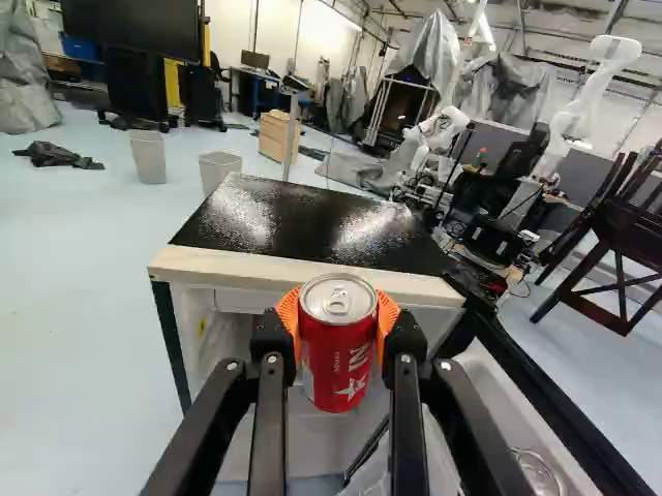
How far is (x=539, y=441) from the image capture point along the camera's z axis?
26.9 cm

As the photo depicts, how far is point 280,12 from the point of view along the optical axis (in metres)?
5.611

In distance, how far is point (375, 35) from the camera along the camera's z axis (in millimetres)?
6760

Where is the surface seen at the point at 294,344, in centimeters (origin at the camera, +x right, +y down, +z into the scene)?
(-2.6, 4.8, 14.0)

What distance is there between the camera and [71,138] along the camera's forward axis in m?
2.591

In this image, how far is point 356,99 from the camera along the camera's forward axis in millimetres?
7165

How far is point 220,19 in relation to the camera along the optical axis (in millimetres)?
5045

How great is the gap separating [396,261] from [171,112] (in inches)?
198.12

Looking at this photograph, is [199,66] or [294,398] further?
[199,66]

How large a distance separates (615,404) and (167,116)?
538.0 cm

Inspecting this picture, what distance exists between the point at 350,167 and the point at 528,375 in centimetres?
361.2

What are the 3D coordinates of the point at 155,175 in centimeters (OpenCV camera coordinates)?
(-160.0, -72.7, 211.4)

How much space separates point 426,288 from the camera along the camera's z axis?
0.376 metres

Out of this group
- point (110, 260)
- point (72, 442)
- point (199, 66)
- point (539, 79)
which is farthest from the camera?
point (199, 66)

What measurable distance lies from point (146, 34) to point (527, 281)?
188.36 inches

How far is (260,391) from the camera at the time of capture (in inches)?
4.35

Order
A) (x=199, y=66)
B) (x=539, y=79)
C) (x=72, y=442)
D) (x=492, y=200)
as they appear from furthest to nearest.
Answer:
(x=199, y=66) → (x=539, y=79) → (x=492, y=200) → (x=72, y=442)

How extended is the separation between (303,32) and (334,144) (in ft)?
10.870

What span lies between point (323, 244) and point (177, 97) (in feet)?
17.457

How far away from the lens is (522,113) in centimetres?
330.8

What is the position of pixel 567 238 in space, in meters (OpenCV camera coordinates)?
(1.856, -0.174, 2.004)

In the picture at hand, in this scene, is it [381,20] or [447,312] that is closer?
[447,312]

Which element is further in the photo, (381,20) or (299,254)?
(381,20)
